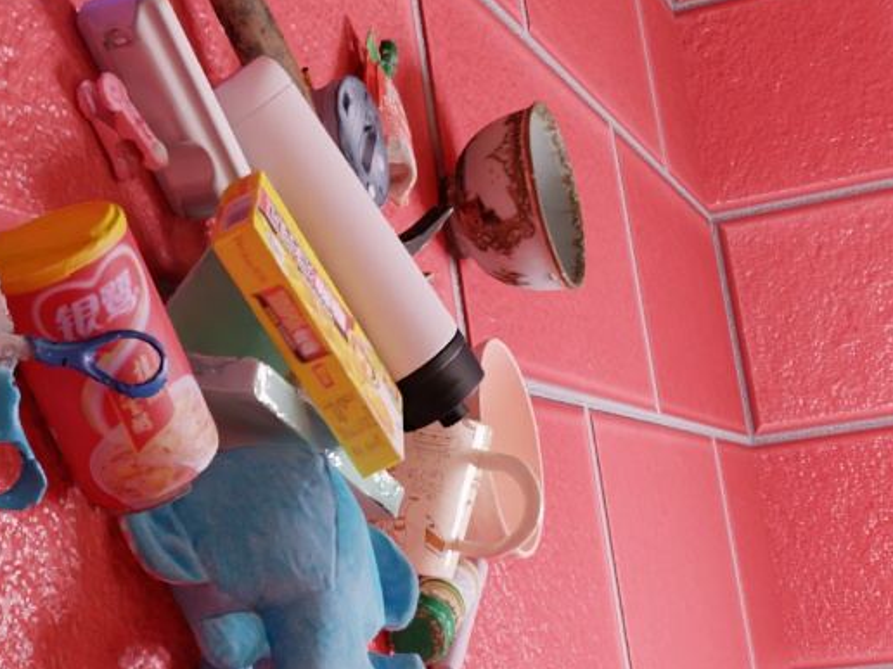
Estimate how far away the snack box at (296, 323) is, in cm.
80.9
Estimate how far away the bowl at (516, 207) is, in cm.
132.0
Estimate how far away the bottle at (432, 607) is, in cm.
105.4
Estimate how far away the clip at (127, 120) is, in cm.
78.6
